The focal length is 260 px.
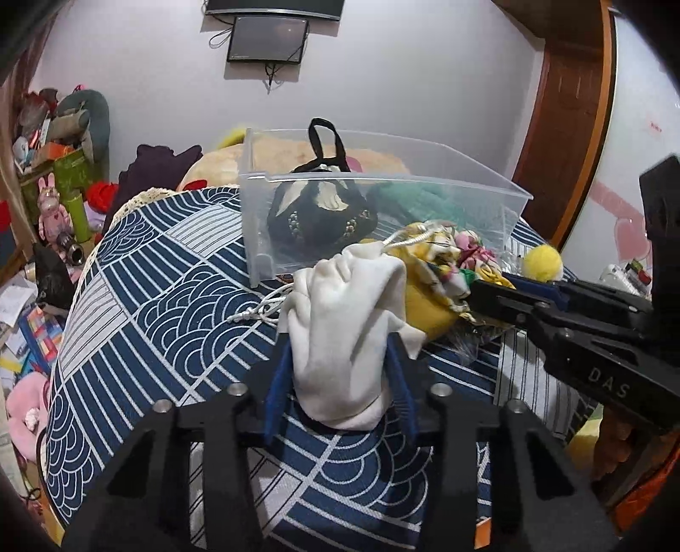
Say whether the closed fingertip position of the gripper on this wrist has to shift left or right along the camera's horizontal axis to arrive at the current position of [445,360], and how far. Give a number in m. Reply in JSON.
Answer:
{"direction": "right", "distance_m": 0.061}

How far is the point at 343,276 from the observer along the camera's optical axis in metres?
0.108

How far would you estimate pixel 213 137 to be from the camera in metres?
1.207

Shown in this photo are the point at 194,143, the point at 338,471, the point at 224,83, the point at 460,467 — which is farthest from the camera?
the point at 194,143

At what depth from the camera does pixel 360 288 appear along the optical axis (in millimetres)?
100

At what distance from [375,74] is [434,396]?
1670mm

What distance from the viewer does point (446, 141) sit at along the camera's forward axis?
1.593m

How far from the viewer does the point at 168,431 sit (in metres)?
0.052

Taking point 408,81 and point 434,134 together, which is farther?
point 434,134

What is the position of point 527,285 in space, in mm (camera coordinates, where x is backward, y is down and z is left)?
(-131, 7, -114)

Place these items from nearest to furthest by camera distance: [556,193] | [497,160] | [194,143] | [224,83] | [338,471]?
[338,471] < [224,83] < [194,143] < [556,193] < [497,160]

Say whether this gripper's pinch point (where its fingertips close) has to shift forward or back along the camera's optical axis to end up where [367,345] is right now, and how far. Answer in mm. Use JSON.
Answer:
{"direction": "back", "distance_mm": 29}

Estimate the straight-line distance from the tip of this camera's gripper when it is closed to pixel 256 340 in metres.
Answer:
0.047

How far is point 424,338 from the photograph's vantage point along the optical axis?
4.76 inches

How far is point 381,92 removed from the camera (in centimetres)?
128.3

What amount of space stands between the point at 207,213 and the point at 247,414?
0.738 feet

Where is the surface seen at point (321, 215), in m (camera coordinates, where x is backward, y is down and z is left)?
(-0.150, -0.035, 0.011)

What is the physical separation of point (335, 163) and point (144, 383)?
25.5cm

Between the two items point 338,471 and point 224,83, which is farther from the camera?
point 224,83

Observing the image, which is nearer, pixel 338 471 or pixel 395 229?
pixel 338 471

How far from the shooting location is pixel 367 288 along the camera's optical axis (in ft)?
0.330

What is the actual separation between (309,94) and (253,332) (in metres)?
1.498

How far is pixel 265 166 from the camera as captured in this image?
26.1 centimetres

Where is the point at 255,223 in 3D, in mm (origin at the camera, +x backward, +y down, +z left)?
(-138, -29, 47)

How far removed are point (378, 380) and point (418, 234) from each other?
3.02 inches

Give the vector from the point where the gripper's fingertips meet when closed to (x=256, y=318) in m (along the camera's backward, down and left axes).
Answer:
(-0.019, -0.009, 0.050)

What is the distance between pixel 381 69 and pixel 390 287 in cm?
164.0
